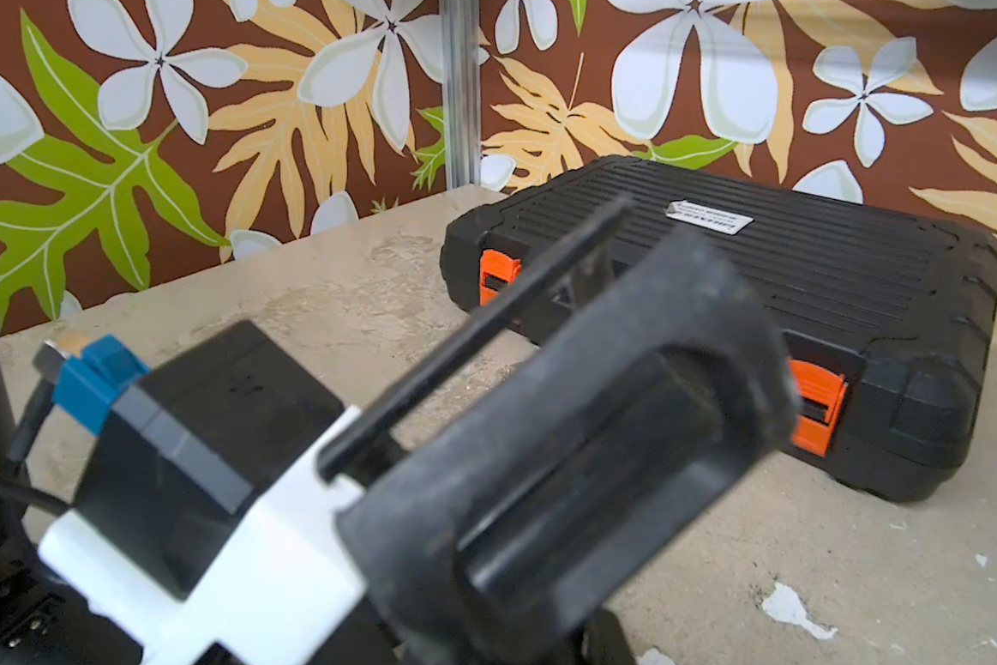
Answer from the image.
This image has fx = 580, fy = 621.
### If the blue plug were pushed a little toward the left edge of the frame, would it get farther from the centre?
Yes

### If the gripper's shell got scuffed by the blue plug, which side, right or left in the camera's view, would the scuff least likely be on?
Right

